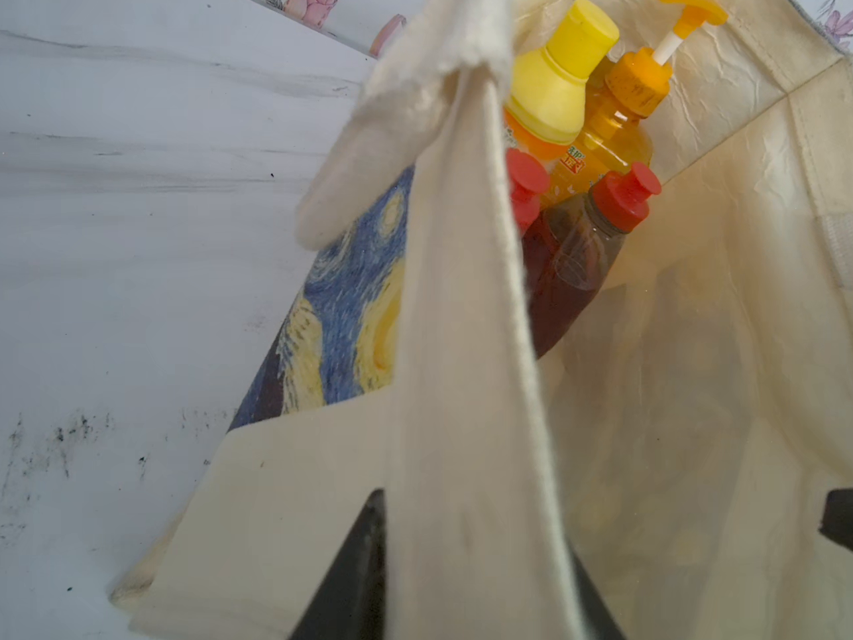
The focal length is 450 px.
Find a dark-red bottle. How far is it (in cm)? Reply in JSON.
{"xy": [572, 242], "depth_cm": 23.7}
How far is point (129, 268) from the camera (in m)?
0.288
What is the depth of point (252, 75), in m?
0.431
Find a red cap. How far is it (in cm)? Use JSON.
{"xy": [620, 192], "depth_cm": 22.3}
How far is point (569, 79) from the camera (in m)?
0.219
